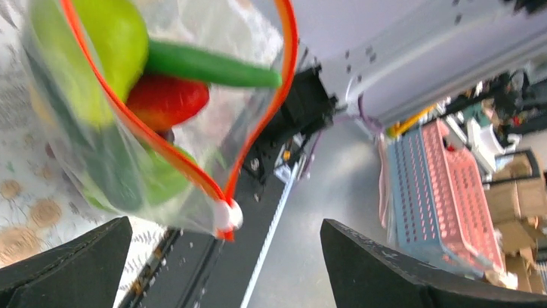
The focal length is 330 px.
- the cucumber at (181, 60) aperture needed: 0.8 inches
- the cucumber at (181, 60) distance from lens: 9.0 inches
